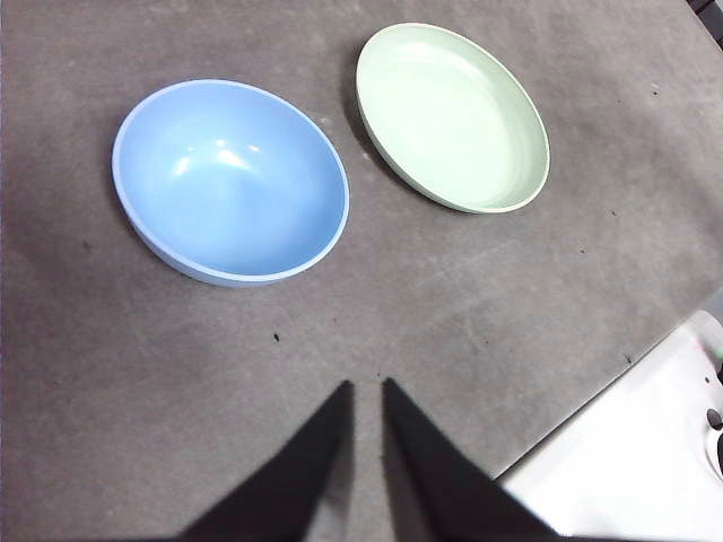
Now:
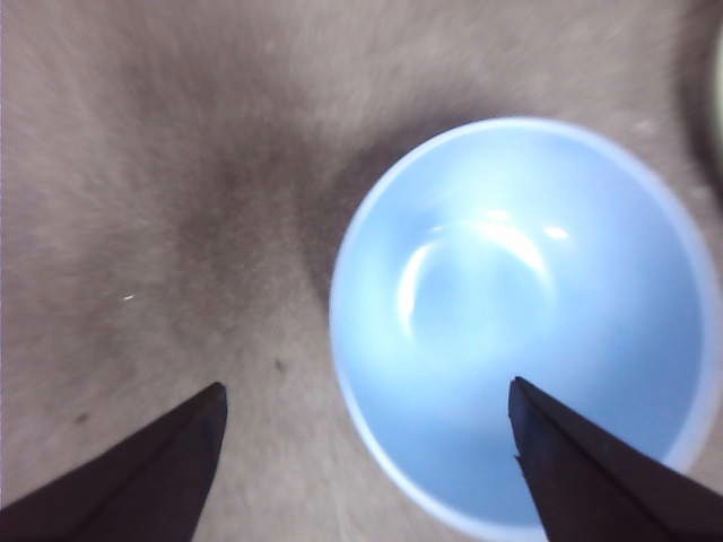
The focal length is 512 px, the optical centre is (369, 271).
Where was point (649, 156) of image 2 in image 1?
[328, 135]
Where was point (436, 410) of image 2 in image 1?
[201, 260]
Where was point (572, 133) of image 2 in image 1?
[258, 94]
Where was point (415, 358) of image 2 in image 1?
[185, 235]
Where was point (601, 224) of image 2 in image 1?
[289, 150]
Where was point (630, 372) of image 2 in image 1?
[315, 224]
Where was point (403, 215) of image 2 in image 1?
[166, 141]
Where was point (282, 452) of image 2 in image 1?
[91, 299]
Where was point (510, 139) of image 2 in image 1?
[224, 97]
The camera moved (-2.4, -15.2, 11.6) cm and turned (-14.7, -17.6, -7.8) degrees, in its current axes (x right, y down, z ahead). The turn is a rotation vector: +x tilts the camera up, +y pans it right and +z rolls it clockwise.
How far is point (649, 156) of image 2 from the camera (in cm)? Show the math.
Same point in image 1: (328, 135)
Lens distortion: small
Without the rotation = (328, 135) rotated by (14.7, 17.6, 7.8) degrees = (524, -21)
Parallax in y = -21 - 156 = -177 px
Pixels from centre = -21 - 271 = -292 px
Depth = (focal length * move down - pixels from centre * move ahead) / parallax = (512 * (-15.2) - (-292) * 11.6) / (-177) = (-7782.4 - (-3387.2)) / (-177) = -4395.2 / (-177) = 24.8 cm
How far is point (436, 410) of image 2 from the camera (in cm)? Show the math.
Same point in image 1: (201, 260)
Lens distortion: small
Without the rotation = (201, 260) rotated by (14.7, 17.6, 7.8) degrees = (373, 116)
Parallax in y = 116 - 410 = -294 px
Pixels from centre = 116 - 271 = -155 px
Depth = (focal length * move down - pixels from centre * move ahead) / parallax = (512 * (-15.2) - (-155) * 11.6) / (-294) = (-7782.4 - (-1798)) / (-294) = -5984.4 / (-294) = 20.4 cm
